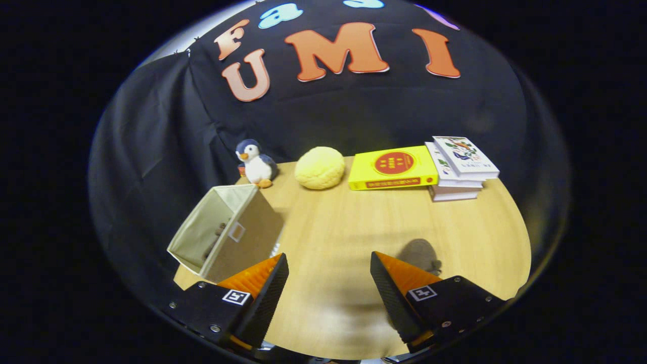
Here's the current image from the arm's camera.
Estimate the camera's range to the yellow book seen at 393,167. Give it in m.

0.488

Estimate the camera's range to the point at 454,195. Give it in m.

0.372

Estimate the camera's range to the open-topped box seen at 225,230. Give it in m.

0.265

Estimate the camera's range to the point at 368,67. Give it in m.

0.448

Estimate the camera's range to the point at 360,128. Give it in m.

0.660

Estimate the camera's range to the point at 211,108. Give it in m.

0.792

